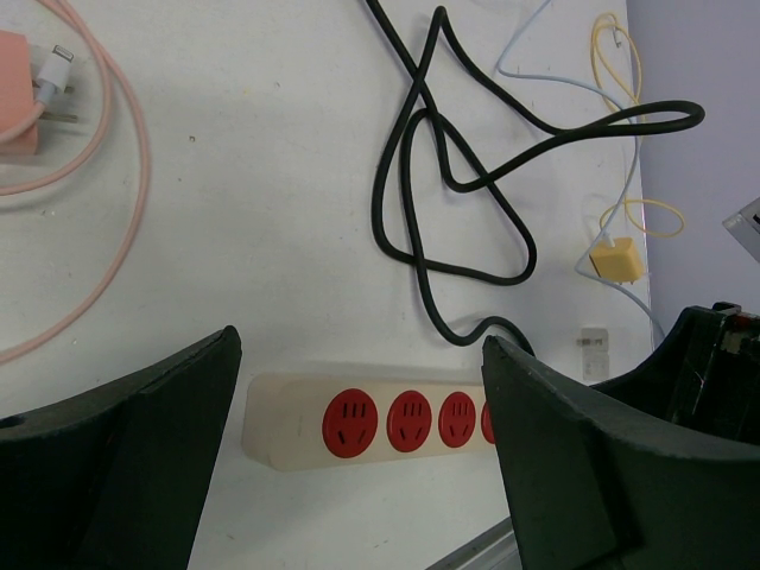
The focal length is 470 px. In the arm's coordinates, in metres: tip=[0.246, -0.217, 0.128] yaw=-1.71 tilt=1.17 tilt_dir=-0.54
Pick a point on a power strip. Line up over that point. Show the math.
Power strip: at (306, 422)
Where the gripper would land: (211, 343)
Offset right in the picture: about 0.041 m
Offset up in the picture: about -0.040 m
Picture right, in the arm's axes = (cos(yaw), sin(yaw)) = (cos(-1.71), sin(-1.71)) = (-0.139, -0.990)
Picture up, in the arm's axes = (-sin(yaw), cos(yaw)) = (0.990, -0.139)
Move = offset right * picture right + offset up * picture up = 0.041 * (-0.139, -0.990) + (-0.040) * (0.990, -0.139) = (-0.045, -0.035) m
New position = tip + move = (0.246, -0.217) + (-0.045, -0.035) = (0.201, -0.252) m
Distance to move = sqrt((-0.045)^2 + (-0.035)^2) = 0.057 m
Lined up before moving (within 0.02 m)? 0.057 >= 0.02, so no
